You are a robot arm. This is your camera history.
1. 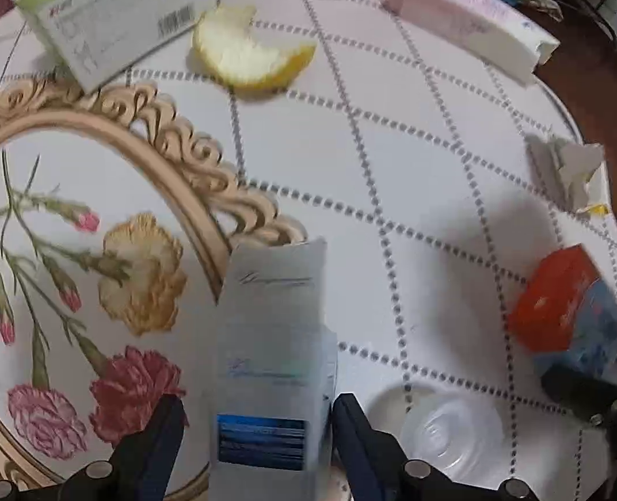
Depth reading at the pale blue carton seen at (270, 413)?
Somewhere near 94 millimetres.
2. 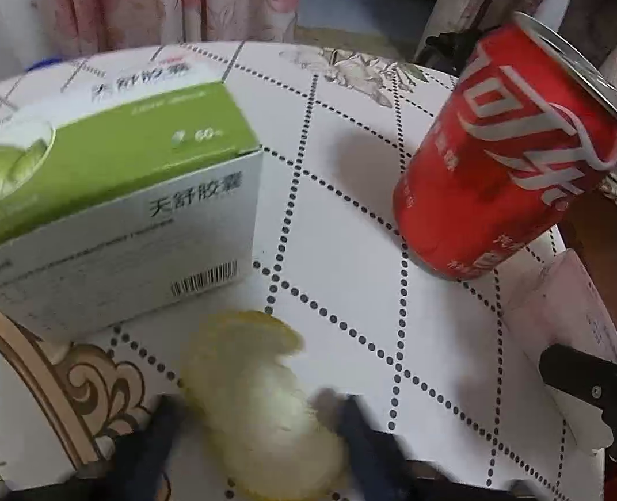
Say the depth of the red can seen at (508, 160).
It's roughly 99 millimetres from the lens.
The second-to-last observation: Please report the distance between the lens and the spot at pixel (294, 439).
Roughly 91 millimetres.
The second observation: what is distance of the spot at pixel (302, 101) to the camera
That's 202 millimetres.
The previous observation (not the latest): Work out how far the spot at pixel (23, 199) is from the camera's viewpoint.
142 millimetres.
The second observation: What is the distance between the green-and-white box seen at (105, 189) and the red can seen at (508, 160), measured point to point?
Just about 114 millimetres.
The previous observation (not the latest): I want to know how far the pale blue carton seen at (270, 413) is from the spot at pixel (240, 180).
I get 101 millimetres.
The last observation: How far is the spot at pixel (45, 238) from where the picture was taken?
Its depth is about 64 millimetres.
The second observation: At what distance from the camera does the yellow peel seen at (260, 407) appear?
Depth: 105 millimetres.
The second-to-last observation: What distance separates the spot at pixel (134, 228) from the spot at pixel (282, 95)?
The distance is about 98 millimetres.
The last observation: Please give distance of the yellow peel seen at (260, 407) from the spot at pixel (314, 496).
I get 36 millimetres.
